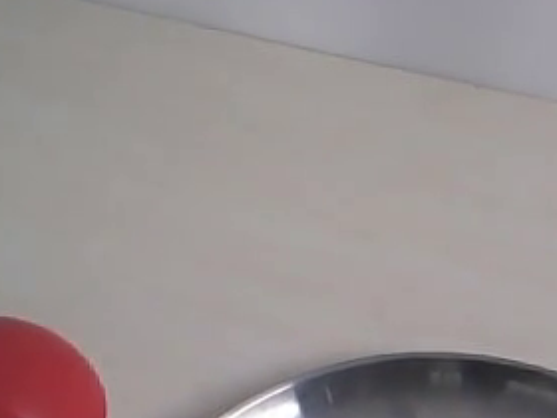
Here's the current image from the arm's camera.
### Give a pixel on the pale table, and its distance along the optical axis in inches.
(315,196), 22.1 inches

